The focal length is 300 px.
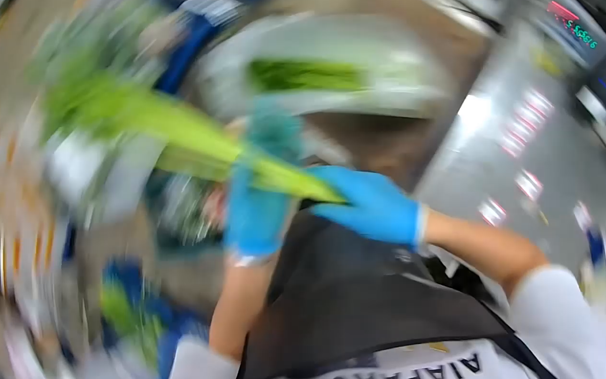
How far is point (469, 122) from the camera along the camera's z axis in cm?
58.5

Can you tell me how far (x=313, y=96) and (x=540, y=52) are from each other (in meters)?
0.63

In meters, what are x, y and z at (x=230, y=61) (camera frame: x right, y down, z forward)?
(-0.146, -0.236, 0.511)

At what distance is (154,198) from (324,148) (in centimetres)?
95.0

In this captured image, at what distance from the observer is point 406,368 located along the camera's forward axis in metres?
0.20

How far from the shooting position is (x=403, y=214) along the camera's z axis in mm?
301

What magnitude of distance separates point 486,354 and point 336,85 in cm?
69.1

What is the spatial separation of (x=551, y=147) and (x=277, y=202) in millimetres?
709

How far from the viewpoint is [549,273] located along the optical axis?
251 mm

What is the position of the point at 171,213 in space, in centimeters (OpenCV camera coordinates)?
(-66.5, 12.7, 137.5)

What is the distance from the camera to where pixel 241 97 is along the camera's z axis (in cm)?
50.9

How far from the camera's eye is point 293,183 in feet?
1.09

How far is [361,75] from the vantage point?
635 mm

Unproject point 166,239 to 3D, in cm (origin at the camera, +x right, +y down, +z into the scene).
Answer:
(-74.0, 26.9, 144.5)

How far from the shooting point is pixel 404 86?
1.923 ft

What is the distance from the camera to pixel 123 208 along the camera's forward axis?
1501 millimetres
